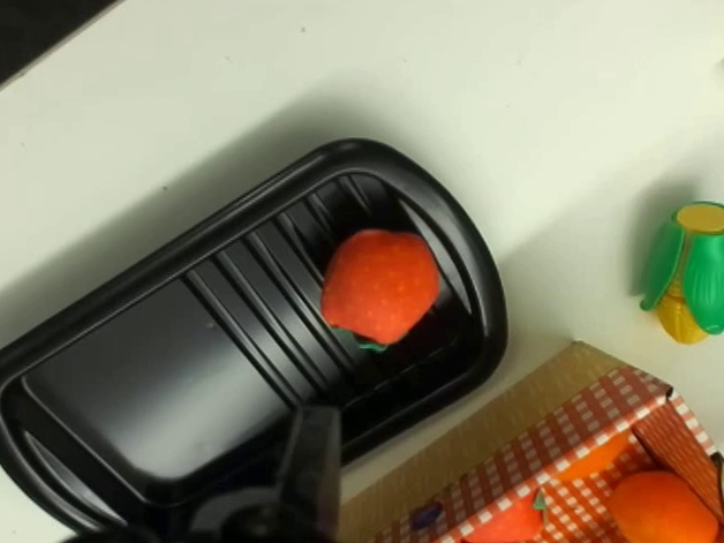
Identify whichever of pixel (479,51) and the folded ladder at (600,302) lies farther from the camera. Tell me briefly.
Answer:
I can't see the folded ladder here.
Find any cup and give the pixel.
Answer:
I don't see the cup anywhere in the frame.
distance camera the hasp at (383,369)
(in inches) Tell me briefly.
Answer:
I can't see the hasp here.
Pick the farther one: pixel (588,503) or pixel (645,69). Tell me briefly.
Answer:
Looks like pixel (588,503).
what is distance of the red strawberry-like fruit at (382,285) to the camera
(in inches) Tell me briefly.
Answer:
I'd say 14.9 inches.
